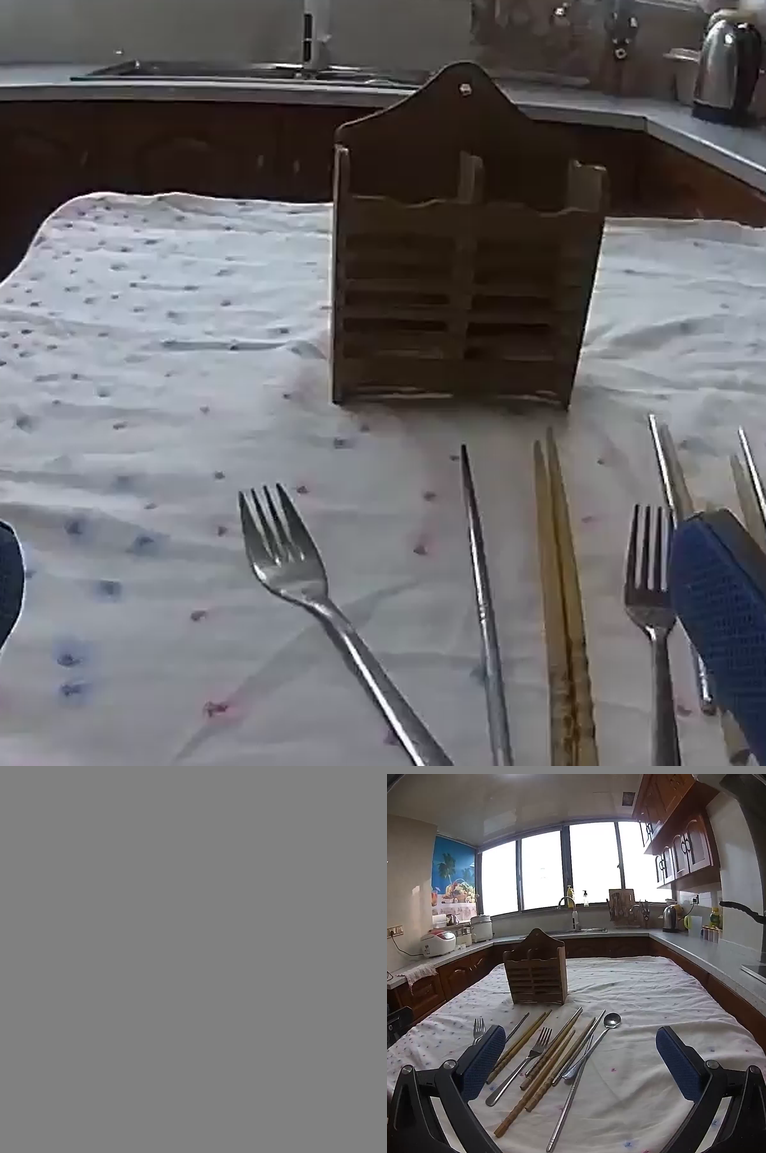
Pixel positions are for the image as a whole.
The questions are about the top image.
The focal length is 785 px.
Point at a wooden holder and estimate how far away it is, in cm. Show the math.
Position in the image: (465, 261)
Endpoints: (334, 233), (603, 237)
Span in the image = sqrt((603 - 334)^2 + (237 - 233)^2) = 269 px
Physical span ≈ 14.6 cm
Distance from the camera = focal length * physical span / span in the image = 785 * 14.6 / 269 = 42.6 cm
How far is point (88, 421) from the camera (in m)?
0.394
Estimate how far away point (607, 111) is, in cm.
146.1
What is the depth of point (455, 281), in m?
0.418
